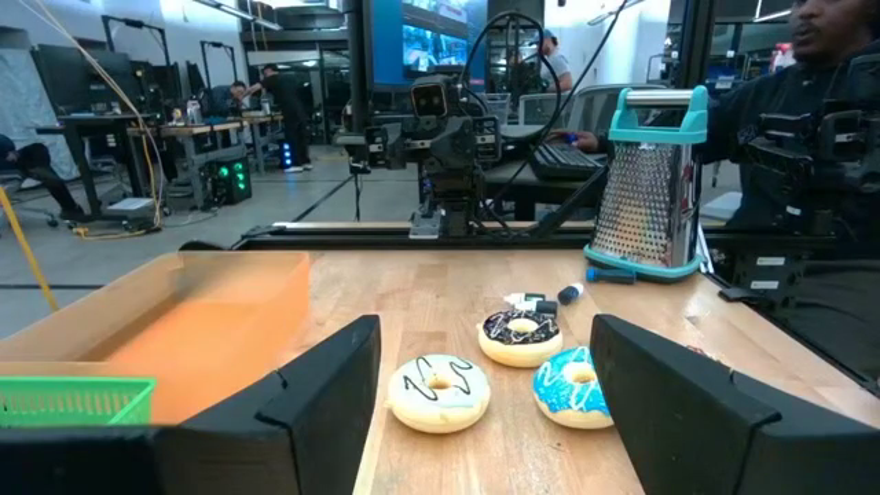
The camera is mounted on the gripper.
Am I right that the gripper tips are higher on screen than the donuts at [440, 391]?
Yes.

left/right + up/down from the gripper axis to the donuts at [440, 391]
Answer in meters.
Left by 0.013 m; down by 0.167 m.

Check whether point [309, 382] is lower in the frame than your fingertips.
Yes.

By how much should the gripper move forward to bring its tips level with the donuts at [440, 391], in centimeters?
Approximately 19.5 cm.

